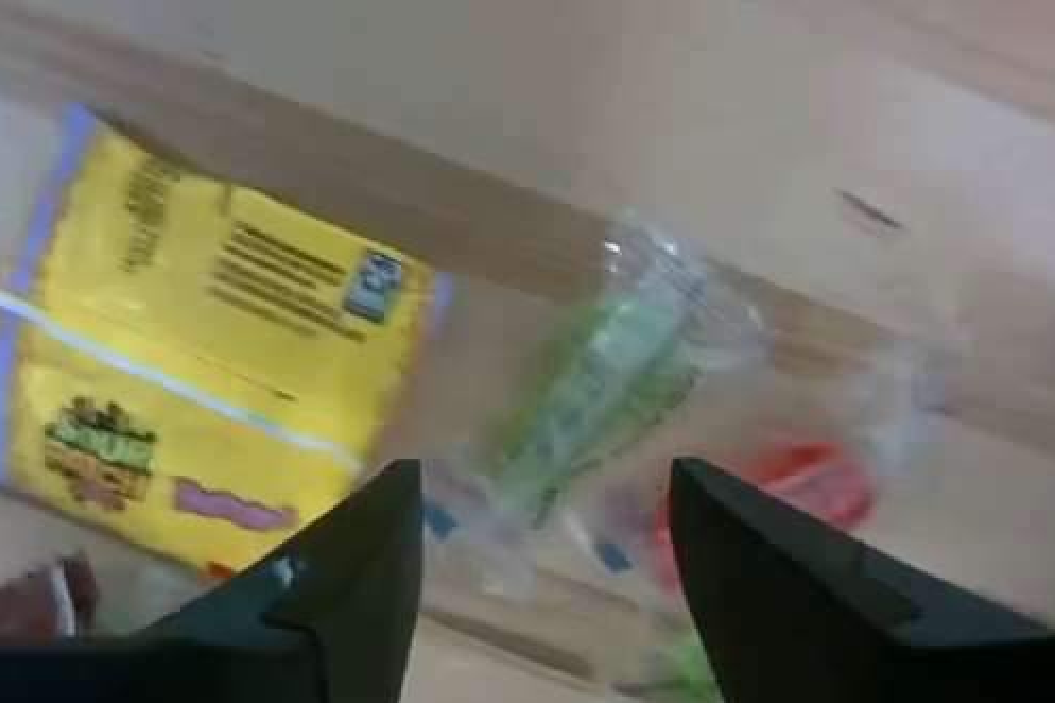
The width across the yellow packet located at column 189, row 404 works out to 7.7 cm.
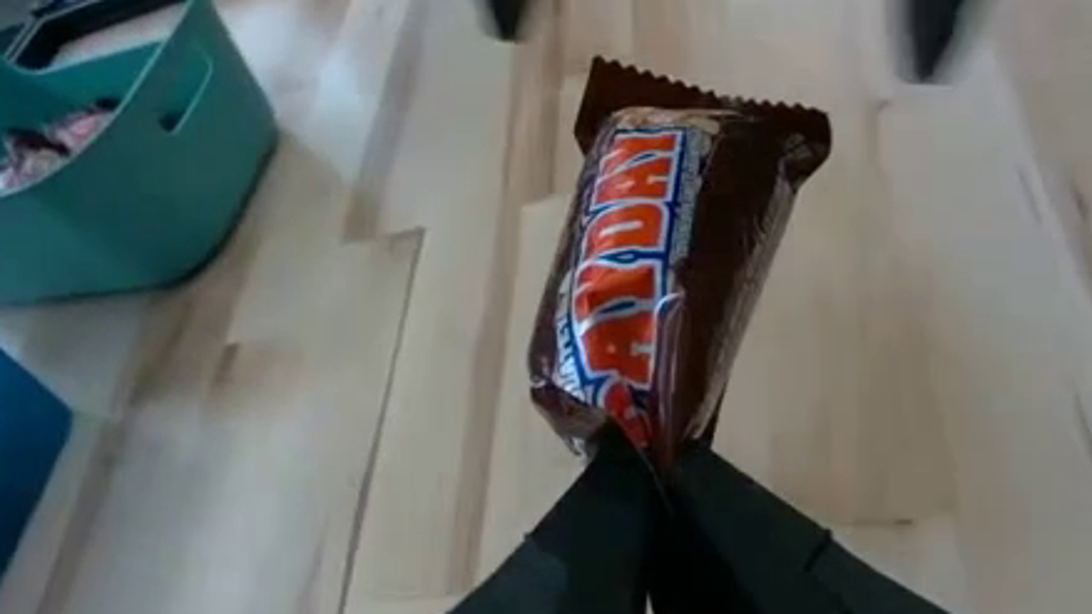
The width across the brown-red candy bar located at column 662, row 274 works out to 2.9 cm.
